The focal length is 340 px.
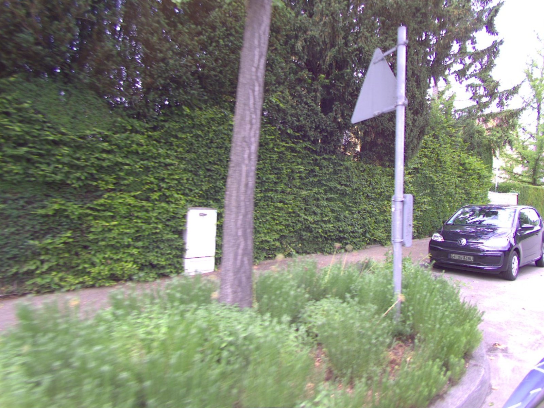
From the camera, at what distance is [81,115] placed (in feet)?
15.3

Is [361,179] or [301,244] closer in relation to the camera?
[301,244]

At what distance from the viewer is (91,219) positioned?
4872 millimetres

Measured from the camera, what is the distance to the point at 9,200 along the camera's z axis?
4.25m

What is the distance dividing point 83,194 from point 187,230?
1.66 metres

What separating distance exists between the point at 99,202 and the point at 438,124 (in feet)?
37.3

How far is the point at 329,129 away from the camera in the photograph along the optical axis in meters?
7.70

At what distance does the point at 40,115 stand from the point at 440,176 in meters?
11.9

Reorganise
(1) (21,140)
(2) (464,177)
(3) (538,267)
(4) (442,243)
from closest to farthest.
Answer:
(1) (21,140) < (4) (442,243) < (3) (538,267) < (2) (464,177)

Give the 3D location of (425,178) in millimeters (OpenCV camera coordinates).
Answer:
(5190, -841, 11376)

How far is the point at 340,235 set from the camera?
8.57m

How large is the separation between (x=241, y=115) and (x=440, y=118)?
12.3 metres

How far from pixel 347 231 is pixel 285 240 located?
209cm

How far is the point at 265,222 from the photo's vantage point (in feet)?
23.2

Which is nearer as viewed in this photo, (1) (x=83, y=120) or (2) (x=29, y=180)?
(2) (x=29, y=180)

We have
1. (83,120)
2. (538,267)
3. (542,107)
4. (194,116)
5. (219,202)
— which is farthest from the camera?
(542,107)

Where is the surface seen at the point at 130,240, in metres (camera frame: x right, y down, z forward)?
(-2.18, 0.54, 5.21)

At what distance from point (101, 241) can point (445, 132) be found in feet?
39.4

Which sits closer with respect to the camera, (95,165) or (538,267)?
(95,165)

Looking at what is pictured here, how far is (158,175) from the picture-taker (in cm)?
536

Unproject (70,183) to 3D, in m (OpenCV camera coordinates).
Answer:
(-2.78, -0.28, 4.68)

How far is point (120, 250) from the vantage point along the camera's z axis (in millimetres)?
5159

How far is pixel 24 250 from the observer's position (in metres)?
4.40
